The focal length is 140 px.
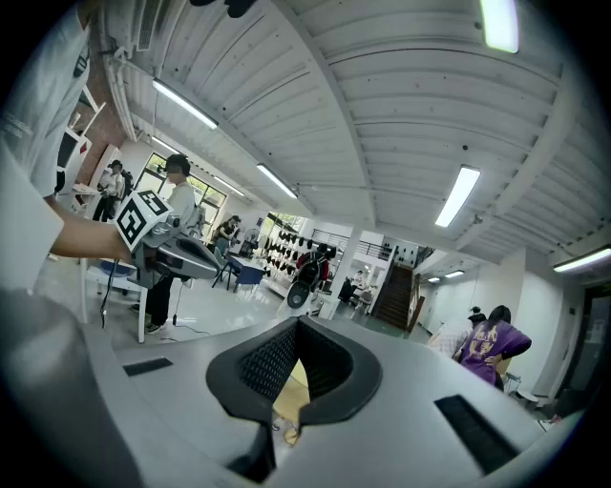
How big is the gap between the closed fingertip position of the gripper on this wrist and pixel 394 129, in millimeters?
1997

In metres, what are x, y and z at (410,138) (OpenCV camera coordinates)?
(1.201, -1.198, 1.200)

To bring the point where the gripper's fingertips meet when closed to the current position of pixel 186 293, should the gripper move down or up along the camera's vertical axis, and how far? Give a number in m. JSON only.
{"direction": "down", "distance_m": 0.789}

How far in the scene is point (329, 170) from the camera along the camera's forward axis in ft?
8.024

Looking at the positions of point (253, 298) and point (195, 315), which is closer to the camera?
point (195, 315)

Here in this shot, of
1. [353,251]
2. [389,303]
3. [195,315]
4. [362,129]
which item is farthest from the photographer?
[389,303]

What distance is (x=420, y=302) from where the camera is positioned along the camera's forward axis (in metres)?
3.778

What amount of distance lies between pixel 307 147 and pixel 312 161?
0.340 m

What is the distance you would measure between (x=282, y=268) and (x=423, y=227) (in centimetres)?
375.5

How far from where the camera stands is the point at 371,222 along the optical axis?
3.396 m

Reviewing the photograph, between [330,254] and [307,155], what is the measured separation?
2150mm

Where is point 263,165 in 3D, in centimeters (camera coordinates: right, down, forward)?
(-74.9, -148.2, 246.9)

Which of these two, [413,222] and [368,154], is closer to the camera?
[368,154]

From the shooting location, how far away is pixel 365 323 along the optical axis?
3.391 m

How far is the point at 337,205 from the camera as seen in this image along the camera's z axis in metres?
3.683

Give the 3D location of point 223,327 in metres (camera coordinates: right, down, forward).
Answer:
(-1.130, 1.180, 1.727)

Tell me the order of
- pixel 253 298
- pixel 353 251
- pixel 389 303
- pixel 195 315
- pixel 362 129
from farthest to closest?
1. pixel 389 303
2. pixel 353 251
3. pixel 253 298
4. pixel 195 315
5. pixel 362 129

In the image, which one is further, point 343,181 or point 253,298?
point 253,298

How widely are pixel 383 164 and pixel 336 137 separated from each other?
76.5 cm

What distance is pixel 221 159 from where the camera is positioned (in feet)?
11.015

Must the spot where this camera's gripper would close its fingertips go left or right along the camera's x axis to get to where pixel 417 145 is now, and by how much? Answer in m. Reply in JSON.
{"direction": "right", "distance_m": 1.326}

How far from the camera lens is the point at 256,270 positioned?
314.4 cm

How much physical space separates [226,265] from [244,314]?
1.074 metres

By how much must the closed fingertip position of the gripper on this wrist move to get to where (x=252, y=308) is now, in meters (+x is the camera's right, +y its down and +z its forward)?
(-0.995, 1.204, 2.497)

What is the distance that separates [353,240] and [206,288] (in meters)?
3.612

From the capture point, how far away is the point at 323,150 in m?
2.010

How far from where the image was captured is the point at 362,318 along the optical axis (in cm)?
374.6
